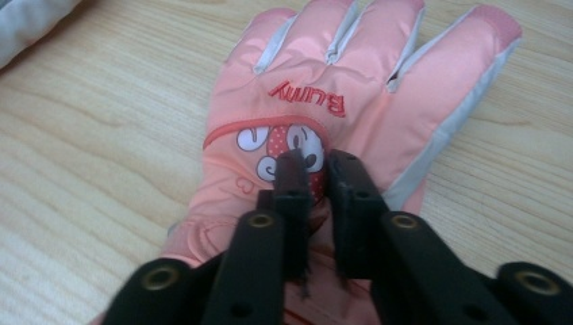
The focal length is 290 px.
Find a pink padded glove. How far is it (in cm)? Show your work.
Position in the image: (325, 87)
Edges: (219, 78), (422, 180)
Size in pixels = sqrt((422 - 219)**2 + (180 - 78)**2) = 227 px
Real size ~ 8.8 cm
Depth = focal length * real size / size in pixels = 290 * 8.8 / 227 = 11.2 cm
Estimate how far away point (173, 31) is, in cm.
16.1
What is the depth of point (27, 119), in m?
0.135
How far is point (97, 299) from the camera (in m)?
0.110
